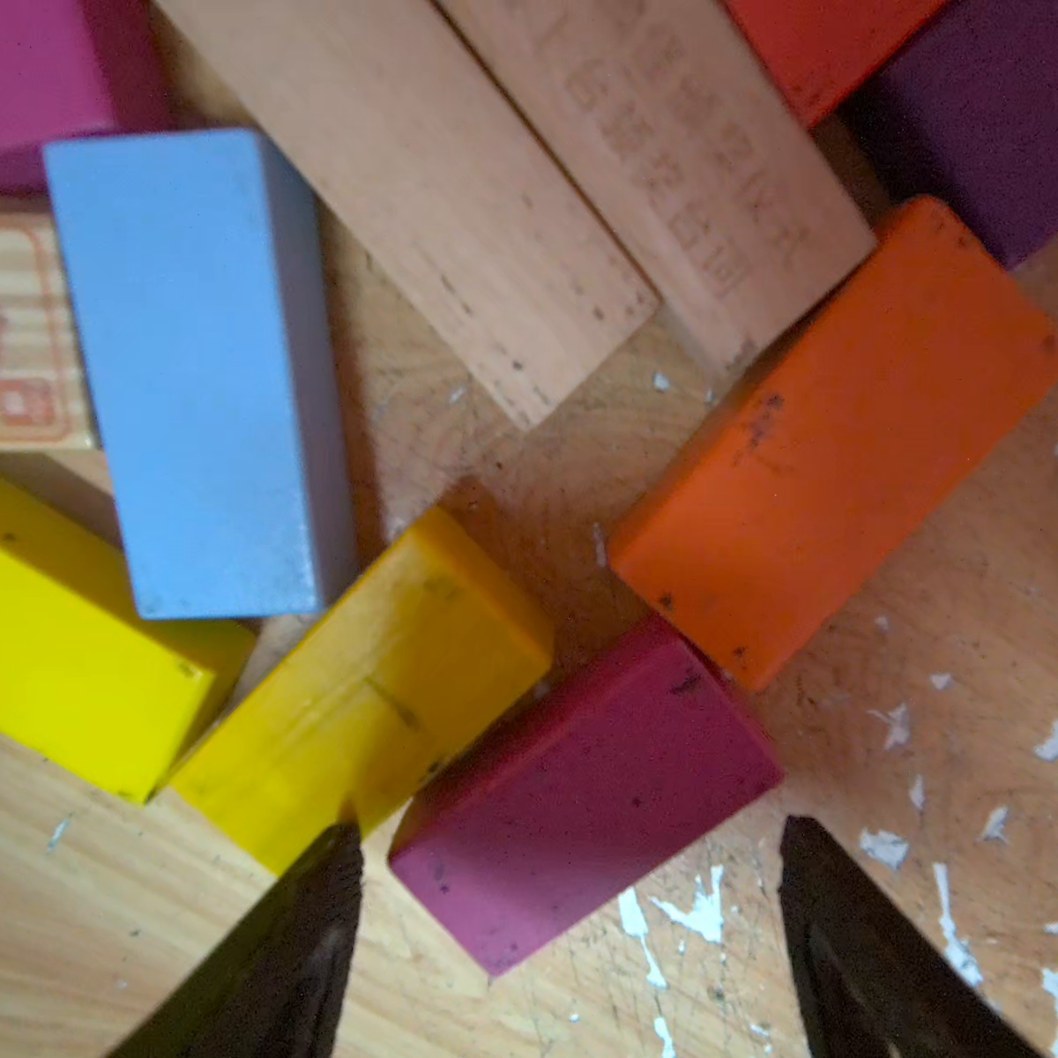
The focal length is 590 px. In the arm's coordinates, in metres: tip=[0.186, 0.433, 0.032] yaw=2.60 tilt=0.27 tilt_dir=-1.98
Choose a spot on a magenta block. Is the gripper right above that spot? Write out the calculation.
Magenta block: pixel (642, 755)
Where the gripper would land: (578, 853)
Gap right in the picture ≈ 0.009 m
Gap up in the picture ≈ 0.020 m
Picture right, in the arm's axes = (cos(yaw), sin(yaw)) = (cos(2.60), sin(2.60)) = (-0.857, 0.516)
Picture up, in the arm's axes = (-sin(yaw), cos(yaw)) = (-0.516, -0.857)
Move = gap right * picture right + gap up * picture up = 0.009 * (-0.857, 0.516) + 0.020 * (-0.516, -0.857) = (-0.018, -0.012) m
Target = tip + move = (0.186, 0.433) + (-0.018, -0.012) = (0.168, 0.421) m
Length of the move = sqrt((-0.018)^2 + (-0.012)^2) = 0.022 m
Lined up (within 0.02 m)? 0.022 >= 0.02, so no
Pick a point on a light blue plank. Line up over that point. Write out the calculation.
Light blue plank: pixel (189, 211)
Where the gripper would land: (578, 853)
Gap right in the picture ≈ -0.049 m
Gap up in the picture ≈ 0.089 m
Picture right, in the arm's axes = (cos(yaw), sin(yaw)) = (cos(2.60), sin(2.60)) = (-0.857, 0.516)
Picture up, in the arm's axes = (-sin(yaw), cos(yaw)) = (-0.516, -0.857)
Move = gap right * picture right + gap up * picture up = -0.049 * (-0.857, 0.516) + 0.089 * (-0.516, -0.857) = (-0.004, -0.102) m
Target = tip + move = (0.186, 0.433) + (-0.004, -0.102) = (0.182, 0.331) m
Length of the move = sqrt((-0.004)^2 + (-0.102)^2) = 0.102 m
Lined up before the move (within 0.02 m)? 0.102 >= 0.02, so no
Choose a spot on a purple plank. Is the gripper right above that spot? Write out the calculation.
Purple plank: pixel (1030, 97)
Where the gripper would land: (578, 853)
Gap right in the picture ≈ 0.054 m
Gap up in the picture ≈ 0.101 m
Picture right, in the arm's axes = (cos(yaw), sin(yaw)) = (cos(2.60), sin(2.60)) = (-0.857, 0.516)
Picture up, in the arm's axes = (-sin(yaw), cos(yaw)) = (-0.516, -0.857)
Move = gap right * picture right + gap up * picture up = 0.054 * (-0.857, 0.516) + 0.101 * (-0.516, -0.857) = (-0.098, -0.059) m
Target = tip + move = (0.186, 0.433) + (-0.098, -0.059) = (0.088, 0.374) m
Length of the move = sqrt((-0.098)^2 + (-0.059)^2) = 0.114 m
Lined up (within 0.02 m)? 0.114 >= 0.02, so no
